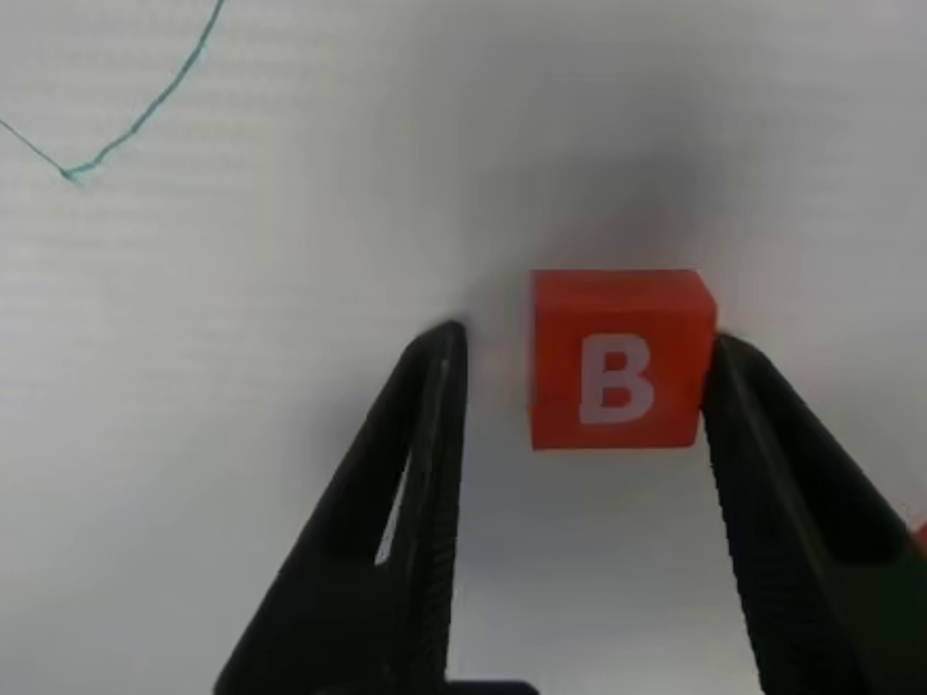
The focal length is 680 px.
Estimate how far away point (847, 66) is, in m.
0.11
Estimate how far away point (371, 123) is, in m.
0.11
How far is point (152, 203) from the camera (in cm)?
11.3
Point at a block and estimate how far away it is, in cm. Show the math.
Pixel: (626, 323)
Edge pixels: (531, 359), (708, 359)
Apparent span = 708 - 531 = 177 px
True span ~ 3.0 cm
Distance = focal length * true span / apparent span = 680 * 3.0 / 177 = 11.5 cm
